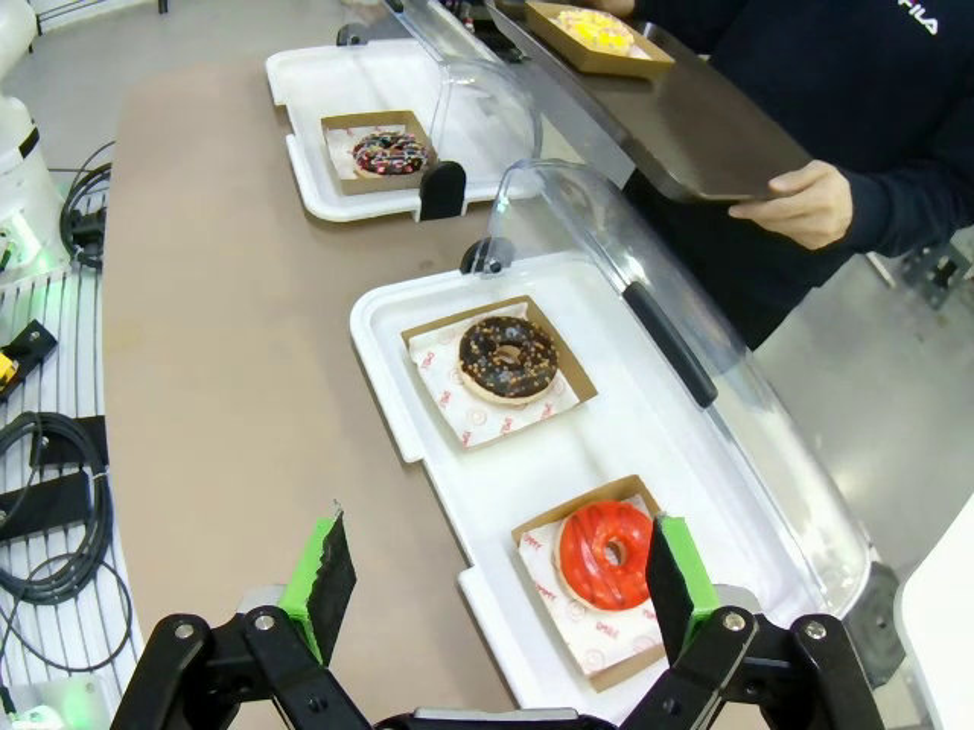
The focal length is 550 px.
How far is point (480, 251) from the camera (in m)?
0.524
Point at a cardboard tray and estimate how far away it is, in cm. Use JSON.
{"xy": [404, 117], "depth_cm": 68.8}
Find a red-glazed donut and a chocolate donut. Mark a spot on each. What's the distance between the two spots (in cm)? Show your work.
Red-glazed donut: pixel (603, 528), depth ≈ 42.3 cm
Chocolate donut: pixel (509, 356), depth ≈ 50.7 cm
Offset across the image ≈ 15.8 cm
Depth offset = 50.7 - 42.3 = 8.4 cm
Total distance = √(offset across the image² + depth offset²) = √(15.8² + 8.4²) = 17.9 cm
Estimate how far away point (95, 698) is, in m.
0.383
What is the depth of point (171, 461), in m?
0.416
